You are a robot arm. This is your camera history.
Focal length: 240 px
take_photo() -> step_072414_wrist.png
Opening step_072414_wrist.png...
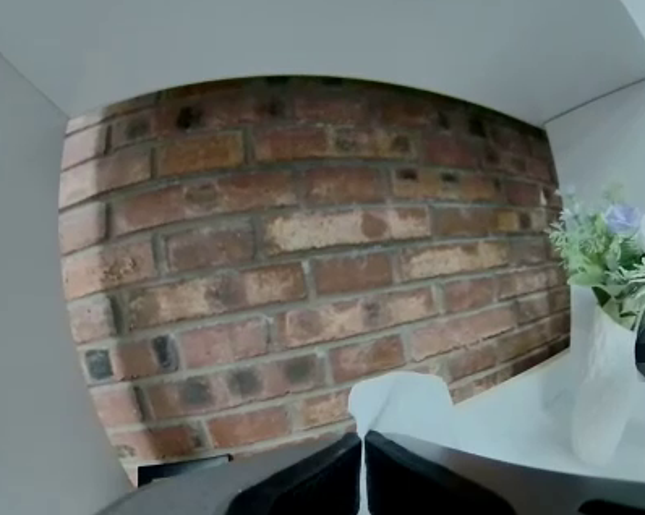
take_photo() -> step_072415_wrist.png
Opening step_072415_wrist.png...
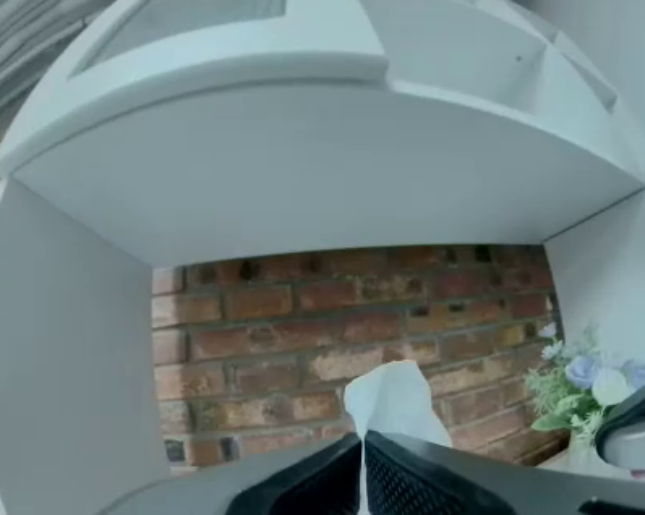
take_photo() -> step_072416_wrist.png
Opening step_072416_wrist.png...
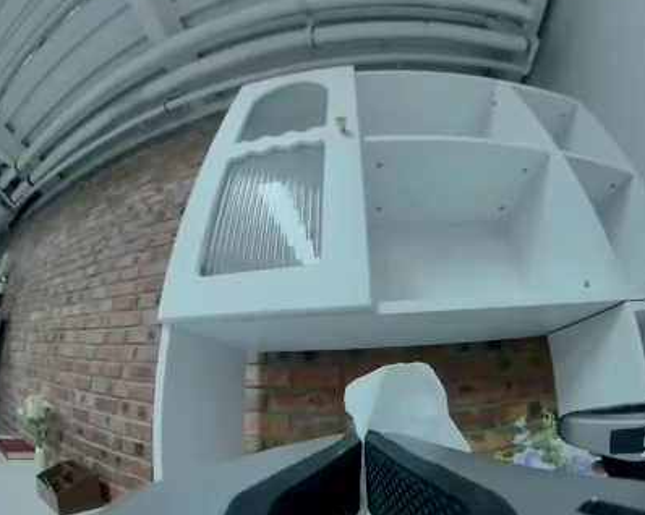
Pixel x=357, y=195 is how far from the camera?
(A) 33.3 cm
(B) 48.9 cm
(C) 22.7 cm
A
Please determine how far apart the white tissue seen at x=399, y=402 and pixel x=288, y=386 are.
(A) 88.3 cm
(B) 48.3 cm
B
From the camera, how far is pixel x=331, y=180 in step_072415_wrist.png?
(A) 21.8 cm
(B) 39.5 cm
A
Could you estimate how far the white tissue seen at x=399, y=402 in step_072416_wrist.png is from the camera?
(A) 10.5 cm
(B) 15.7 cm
A
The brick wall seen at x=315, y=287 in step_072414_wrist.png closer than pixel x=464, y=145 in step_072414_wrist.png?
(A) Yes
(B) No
A
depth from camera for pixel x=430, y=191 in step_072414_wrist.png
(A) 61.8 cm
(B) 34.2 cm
B
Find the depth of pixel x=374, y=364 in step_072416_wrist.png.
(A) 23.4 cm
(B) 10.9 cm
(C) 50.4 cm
C
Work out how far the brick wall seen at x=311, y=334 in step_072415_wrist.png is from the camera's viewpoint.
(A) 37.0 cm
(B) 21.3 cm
A
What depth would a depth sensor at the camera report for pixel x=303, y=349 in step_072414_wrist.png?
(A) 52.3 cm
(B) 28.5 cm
B
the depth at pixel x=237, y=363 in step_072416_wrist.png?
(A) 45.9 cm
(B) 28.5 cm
A
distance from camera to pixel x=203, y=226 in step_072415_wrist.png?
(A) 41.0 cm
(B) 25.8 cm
B
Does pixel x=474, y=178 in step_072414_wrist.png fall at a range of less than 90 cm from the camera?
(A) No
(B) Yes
B
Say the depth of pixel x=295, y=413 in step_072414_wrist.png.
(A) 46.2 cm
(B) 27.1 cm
B
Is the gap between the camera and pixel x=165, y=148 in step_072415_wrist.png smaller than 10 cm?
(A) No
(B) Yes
A
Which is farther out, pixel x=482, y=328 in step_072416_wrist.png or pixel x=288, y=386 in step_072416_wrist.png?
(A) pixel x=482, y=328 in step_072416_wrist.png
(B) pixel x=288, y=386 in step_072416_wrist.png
B
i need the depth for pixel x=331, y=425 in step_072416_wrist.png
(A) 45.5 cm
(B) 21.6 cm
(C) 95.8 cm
A
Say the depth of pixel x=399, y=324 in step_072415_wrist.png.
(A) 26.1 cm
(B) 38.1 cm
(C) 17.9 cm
B
